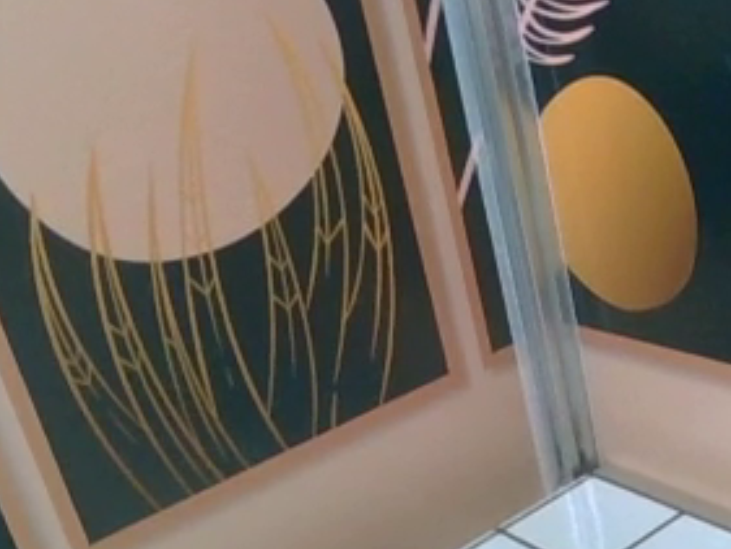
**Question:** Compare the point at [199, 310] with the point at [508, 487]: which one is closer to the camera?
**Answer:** point at [199, 310]

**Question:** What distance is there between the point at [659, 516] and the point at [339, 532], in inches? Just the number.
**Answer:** 9.7

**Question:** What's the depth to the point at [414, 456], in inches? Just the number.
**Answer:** 32.6

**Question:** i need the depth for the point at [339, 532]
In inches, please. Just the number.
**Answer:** 31.4

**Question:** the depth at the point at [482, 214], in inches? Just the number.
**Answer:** 32.8

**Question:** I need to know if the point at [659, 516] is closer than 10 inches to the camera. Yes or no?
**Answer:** no

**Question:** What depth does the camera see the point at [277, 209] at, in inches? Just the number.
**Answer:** 29.3

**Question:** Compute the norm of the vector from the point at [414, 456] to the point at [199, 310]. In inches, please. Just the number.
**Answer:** 8.8

